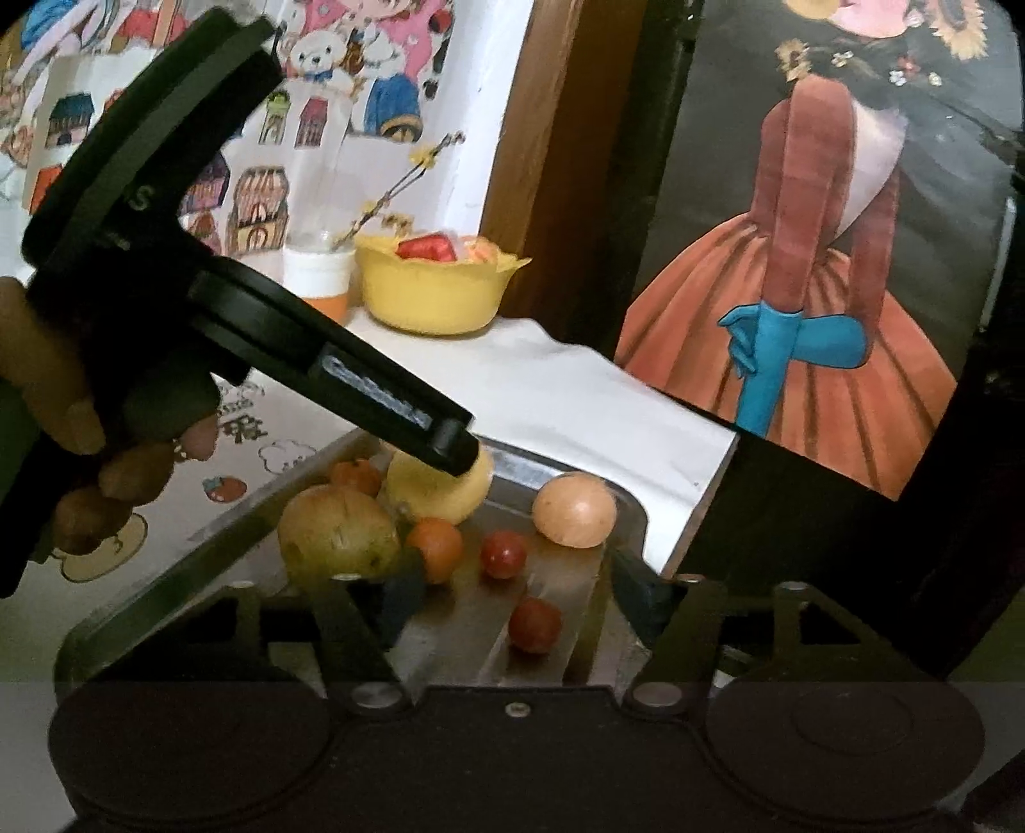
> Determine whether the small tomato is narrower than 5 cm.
yes
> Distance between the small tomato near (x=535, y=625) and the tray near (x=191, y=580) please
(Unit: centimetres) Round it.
16 cm
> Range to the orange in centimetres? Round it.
22 cm
